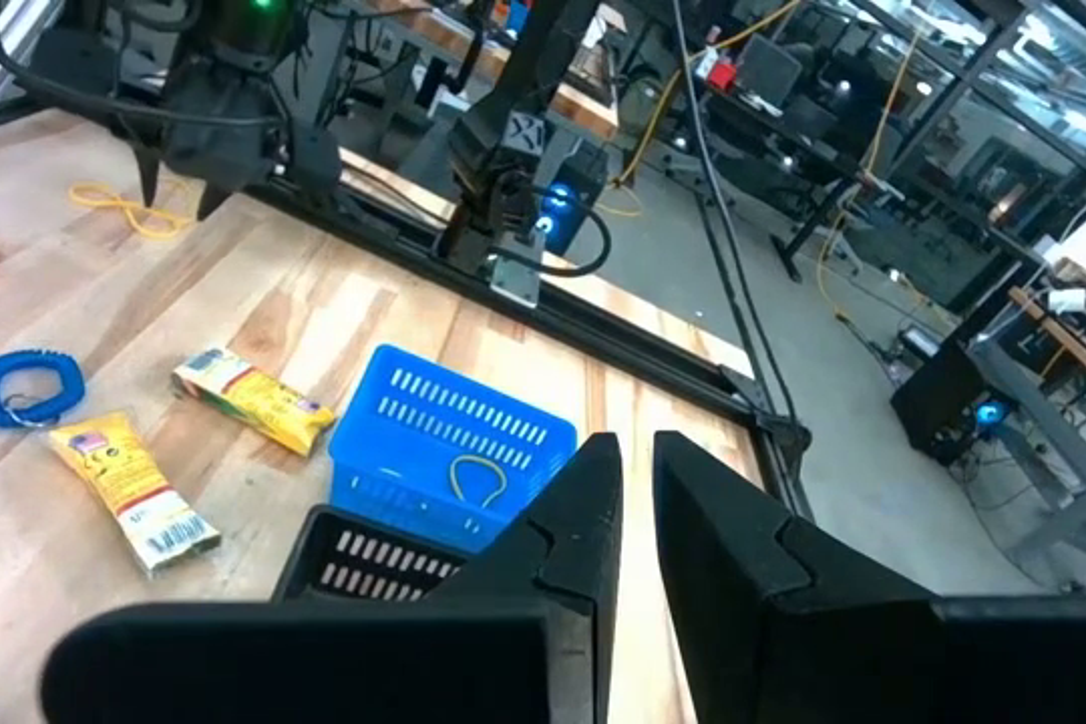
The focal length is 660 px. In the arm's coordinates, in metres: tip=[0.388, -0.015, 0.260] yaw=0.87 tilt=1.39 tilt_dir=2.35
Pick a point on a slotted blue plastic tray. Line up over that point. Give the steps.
Slotted blue plastic tray: at (427, 419)
Going straight down, the gripper lands: below the picture
Error right in the picture: about -0.015 m
Error up in the picture: about 0.289 m
Picture right, in the arm's axes = (cos(yaw), sin(yaw)) = (cos(0.87), sin(0.87)) = (0.645, 0.764)
Picture up, in the arm's axes = (-sin(yaw), cos(yaw)) = (-0.764, 0.645)
Move = error right * picture right + error up * picture up = -0.015 * (0.645, 0.764) + 0.289 * (-0.764, 0.645) = (-0.230, 0.175) m
Goal = tip + move = (0.388, -0.015) + (-0.230, 0.175) = (0.158, 0.160) m
Distance to move = sqrt((-0.230)^2 + 0.175^2) = 0.289 m
Lined up before moving (within 0.02 m)? 0.289 >= 0.02, so no
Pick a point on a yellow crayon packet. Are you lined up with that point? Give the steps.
Yellow crayon packet: at (97, 443)
Going straight down, the gripper lands: below the picture
Error right in the picture: about -0.169 m
Error up in the picture: about 0.172 m
Picture right, in the arm's axes = (cos(yaw), sin(yaw)) = (cos(0.87), sin(0.87)) = (0.645, 0.764)
Picture up, in the arm's axes = (-sin(yaw), cos(yaw)) = (-0.764, 0.645)
Move = error right * picture right + error up * picture up = -0.169 * (0.645, 0.764) + 0.172 * (-0.764, 0.645) = (-0.240, -0.018) m
Goal = tip + move = (0.388, -0.015) + (-0.240, -0.018) = (0.148, -0.033) m
Distance to move = sqrt((-0.240)^2 + (-0.018)^2) = 0.241 m
Lined up (within 0.02 m)? 0.241 >= 0.02, so no
